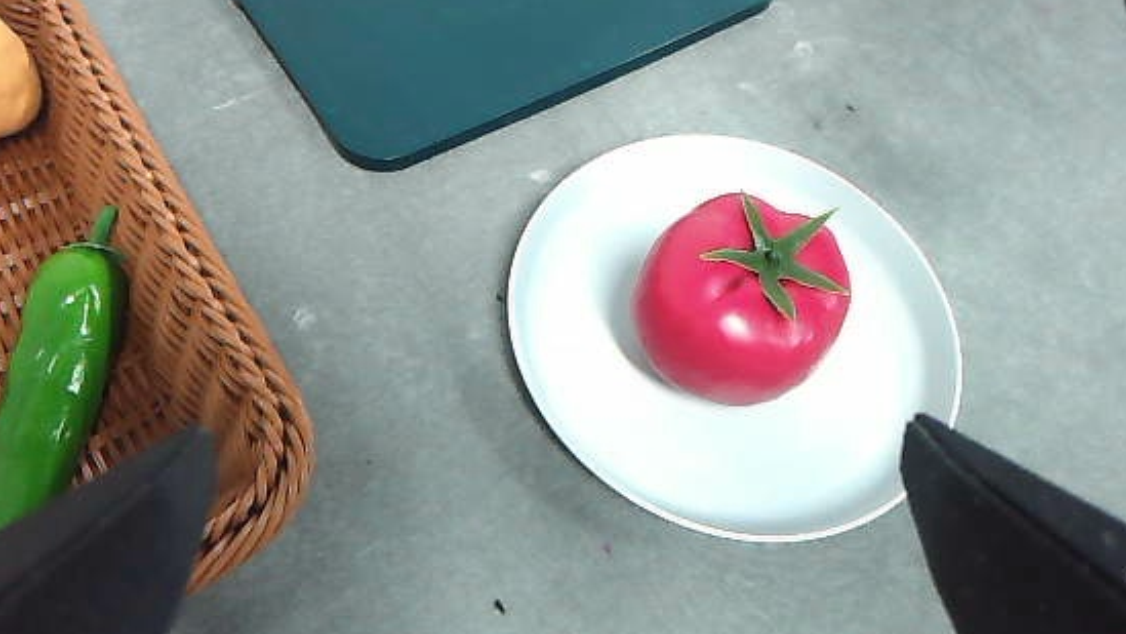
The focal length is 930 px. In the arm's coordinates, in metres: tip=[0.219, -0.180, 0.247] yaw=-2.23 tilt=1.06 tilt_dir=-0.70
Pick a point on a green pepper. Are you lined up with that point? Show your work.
Green pepper: at (52, 376)
Going straight down, the gripper lands: below the image
Gap right in the image ~ -0.156 m
Gap up in the image ~ 0.104 m
Image right, in the arm's axes = (cos(yaw), sin(yaw)) = (cos(-2.23), sin(-2.23)) = (-0.612, -0.790)
Image up, in the arm's axes = (-sin(yaw), cos(yaw)) = (0.790, -0.612)
Move = gap right * image right + gap up * image up = -0.156 * (-0.612, -0.790) + 0.104 * (0.790, -0.612) = (0.178, 0.060) m
New position = tip + move = (0.219, -0.180) + (0.178, 0.060) = (0.397, -0.120) m
Distance to move = sqrt(0.178**2 + 0.060**2) = 0.188 m
Lined up (within 0.02 m)? 0.188 >= 0.02, so no
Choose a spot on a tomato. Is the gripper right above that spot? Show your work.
Tomato: at (745, 298)
Going straight down, the gripper lands: below the image
Gap right in the image ~ 0.076 m
Gap up in the image ~ 0.136 m
Image right, in the arm's axes = (cos(yaw), sin(yaw)) = (cos(-2.23), sin(-2.23)) = (-0.612, -0.790)
Image up, in the arm's axes = (-sin(yaw), cos(yaw)) = (0.790, -0.612)
Move = gap right * image right + gap up * image up = 0.076 * (-0.612, -0.790) + 0.136 * (0.790, -0.612) = (0.061, -0.143) m
New position = tip + move = (0.219, -0.180) + (0.061, -0.143) = (0.280, -0.323) m
Distance to move = sqrt(0.061**2 + (-0.143)**2) = 0.155 m
Lined up (within 0.02 m)? 0.155 >= 0.02, so no
